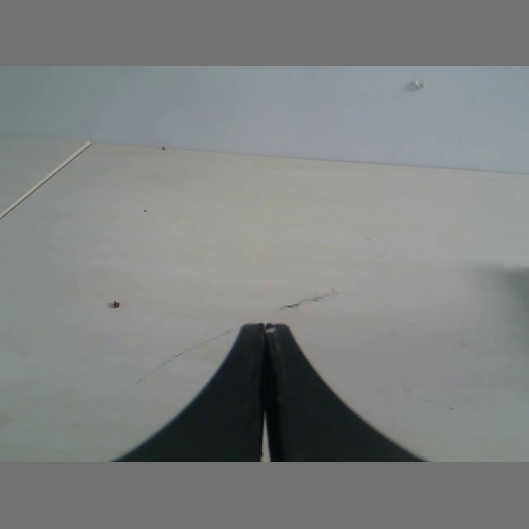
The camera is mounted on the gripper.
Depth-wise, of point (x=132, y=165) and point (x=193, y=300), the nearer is point (x=193, y=300).
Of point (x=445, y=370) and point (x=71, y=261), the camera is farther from point (x=71, y=261).
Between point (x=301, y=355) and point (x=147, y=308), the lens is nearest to point (x=301, y=355).
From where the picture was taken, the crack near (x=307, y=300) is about 394 millimetres away.
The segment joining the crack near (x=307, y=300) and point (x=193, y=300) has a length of 110 millimetres.
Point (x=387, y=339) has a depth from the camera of 357 millimetres.
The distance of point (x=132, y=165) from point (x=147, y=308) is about 327 millimetres.
